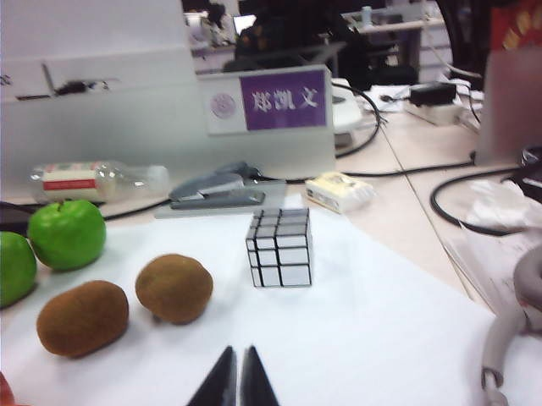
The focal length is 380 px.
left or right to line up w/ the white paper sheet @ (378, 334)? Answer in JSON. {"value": "right"}
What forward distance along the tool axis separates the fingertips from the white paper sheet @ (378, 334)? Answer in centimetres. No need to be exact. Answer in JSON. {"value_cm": 15}
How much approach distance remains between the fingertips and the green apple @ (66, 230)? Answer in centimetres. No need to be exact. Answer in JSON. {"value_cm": 27}
